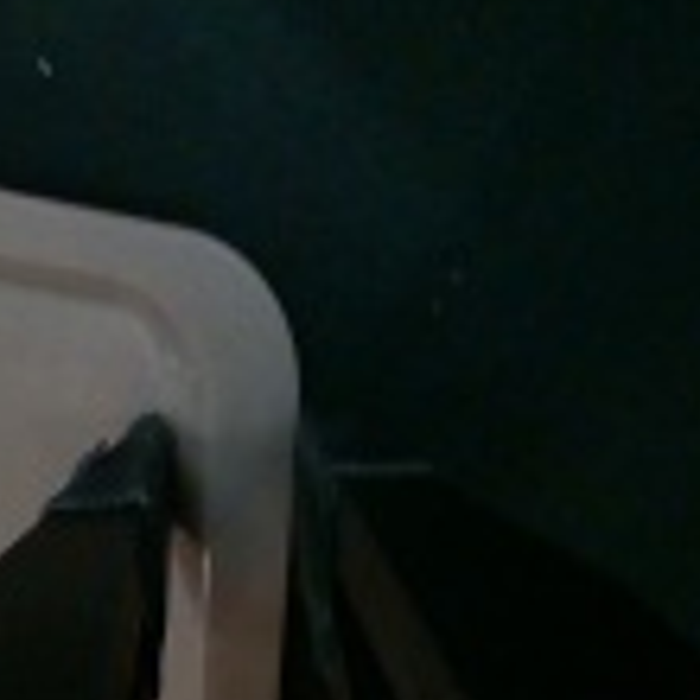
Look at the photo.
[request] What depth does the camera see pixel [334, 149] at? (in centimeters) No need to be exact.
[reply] 13
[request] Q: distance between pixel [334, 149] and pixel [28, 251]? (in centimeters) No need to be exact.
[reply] 4
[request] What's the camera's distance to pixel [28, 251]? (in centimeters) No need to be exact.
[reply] 12
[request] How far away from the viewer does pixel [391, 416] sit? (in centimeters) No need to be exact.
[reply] 14
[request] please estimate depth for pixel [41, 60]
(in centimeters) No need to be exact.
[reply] 12
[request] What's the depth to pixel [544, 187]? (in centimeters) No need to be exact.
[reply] 13
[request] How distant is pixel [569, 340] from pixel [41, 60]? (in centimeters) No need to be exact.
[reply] 7
